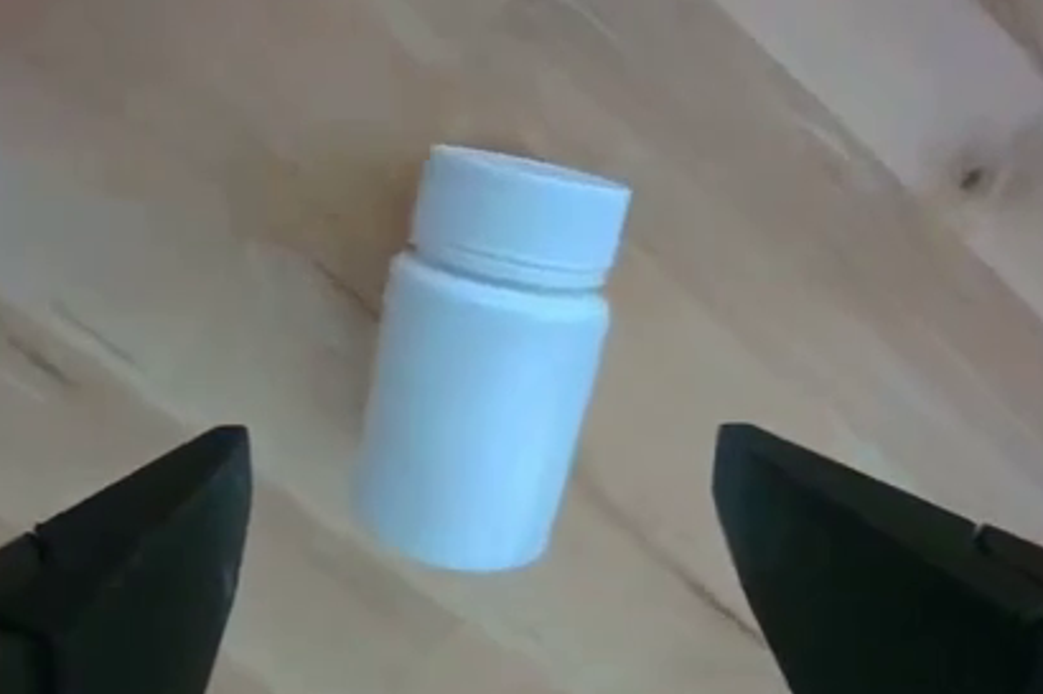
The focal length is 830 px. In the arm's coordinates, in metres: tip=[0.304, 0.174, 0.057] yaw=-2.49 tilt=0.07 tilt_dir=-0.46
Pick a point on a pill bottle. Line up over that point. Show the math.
Pill bottle: at (484, 359)
Going straight down, the gripper lands at: (493, 387)
Error right in the image ~ -0.001 m
Error up in the image ~ 0.005 m
Image right, in the arm's axes = (cos(yaw), sin(yaw)) = (cos(-2.49), sin(-2.49)) = (-0.795, -0.606)
Image up, in the arm's axes = (-sin(yaw), cos(yaw)) = (0.606, -0.795)
Move = error right * image right + error up * image up = -0.001 * (-0.795, -0.606) + 0.005 * (0.606, -0.795) = (0.004, -0.003) m
Target = tip + move = (0.304, 0.174) + (0.004, -0.003) = (0.308, 0.171) m
Distance to move = sqrt(0.004**2 + (-0.003)**2) = 0.005 m
Lined up already (within 0.02 m)? 0.005 < 0.02, so yes
